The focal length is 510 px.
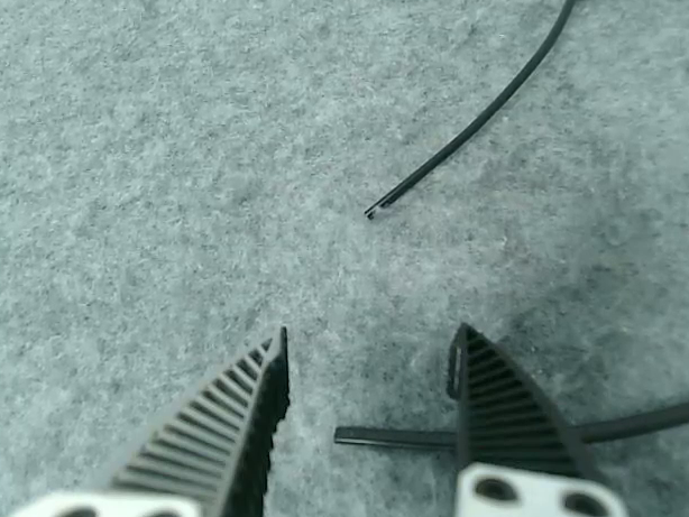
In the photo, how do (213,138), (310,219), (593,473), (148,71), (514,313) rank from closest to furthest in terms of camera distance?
(593,473), (514,313), (310,219), (213,138), (148,71)

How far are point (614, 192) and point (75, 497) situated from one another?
177 millimetres

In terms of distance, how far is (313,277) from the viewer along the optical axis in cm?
18.7

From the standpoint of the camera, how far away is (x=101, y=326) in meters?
0.20

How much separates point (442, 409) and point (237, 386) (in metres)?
0.08

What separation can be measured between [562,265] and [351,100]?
0.11m

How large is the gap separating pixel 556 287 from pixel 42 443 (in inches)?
7.47

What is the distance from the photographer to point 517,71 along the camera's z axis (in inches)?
8.06

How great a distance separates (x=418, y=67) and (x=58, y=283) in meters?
0.18

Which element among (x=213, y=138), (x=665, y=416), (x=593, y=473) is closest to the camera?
(x=593, y=473)

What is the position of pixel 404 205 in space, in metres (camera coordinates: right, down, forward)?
(0.023, -0.020, 0.191)

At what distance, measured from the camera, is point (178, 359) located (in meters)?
0.19

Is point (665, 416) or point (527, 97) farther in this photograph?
point (527, 97)

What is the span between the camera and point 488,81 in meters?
0.20

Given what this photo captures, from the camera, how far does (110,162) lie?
23.2cm

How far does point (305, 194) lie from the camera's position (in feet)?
0.66

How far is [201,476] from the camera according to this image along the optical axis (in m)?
0.08

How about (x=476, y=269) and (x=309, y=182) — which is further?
(x=309, y=182)

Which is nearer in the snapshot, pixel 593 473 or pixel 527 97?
pixel 593 473

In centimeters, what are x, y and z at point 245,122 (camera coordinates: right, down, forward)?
(-4.4, -6.0, 22.4)

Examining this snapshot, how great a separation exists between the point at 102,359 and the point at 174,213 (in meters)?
0.06

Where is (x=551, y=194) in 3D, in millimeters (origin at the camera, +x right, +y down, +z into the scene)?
(73, -23, 180)

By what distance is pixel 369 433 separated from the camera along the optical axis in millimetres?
160
